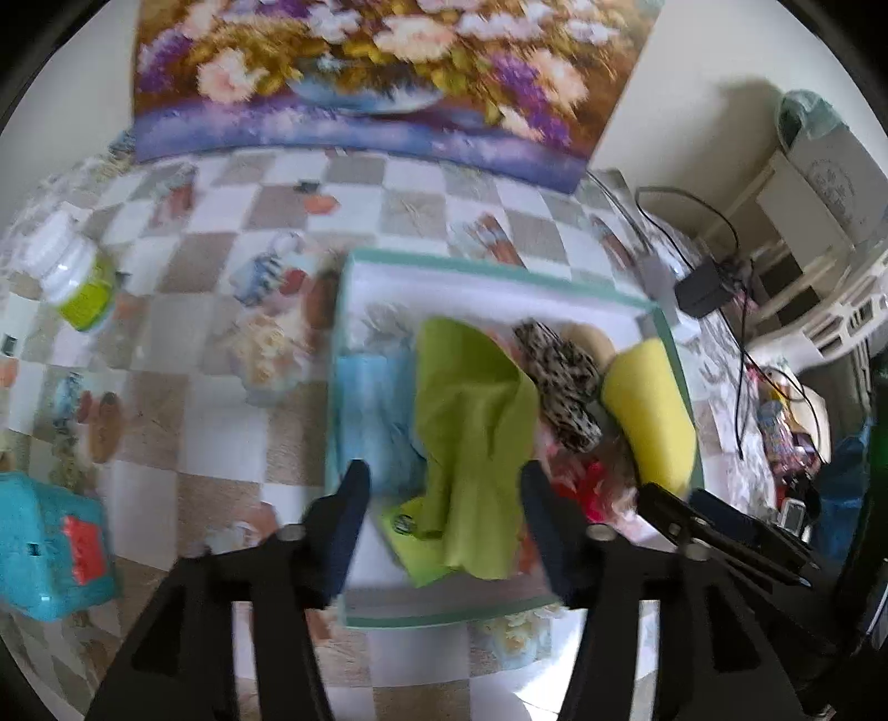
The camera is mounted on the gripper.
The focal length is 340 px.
Q: Would a ruler show the lime-green cloth @ (476, 411) as wider than 2 cm? (Y/N)
A: Y.
Q: In three-dimensional space, how far apart are the yellow sponge @ (639, 391) and the flower painting @ (522, 116), in centimeters?
A: 32.6 cm.
